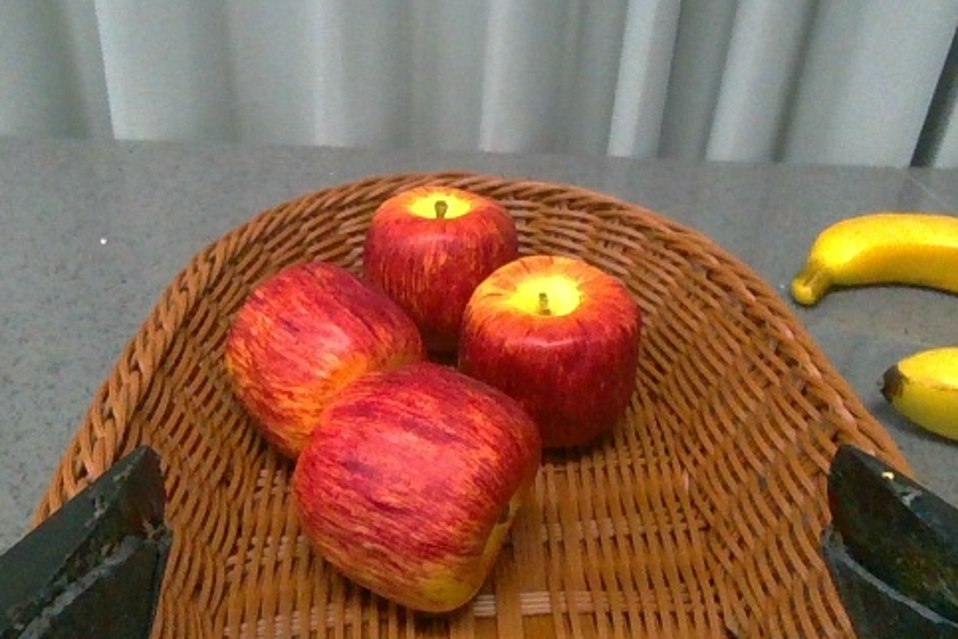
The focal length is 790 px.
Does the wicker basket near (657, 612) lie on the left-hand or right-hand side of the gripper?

right

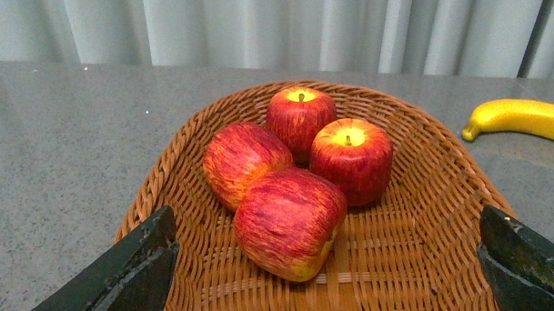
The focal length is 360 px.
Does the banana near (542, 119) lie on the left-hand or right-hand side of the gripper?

right

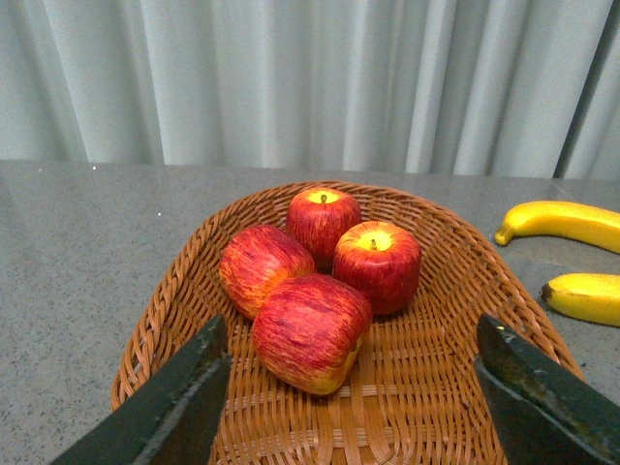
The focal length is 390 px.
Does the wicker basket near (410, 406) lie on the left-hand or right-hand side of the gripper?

right

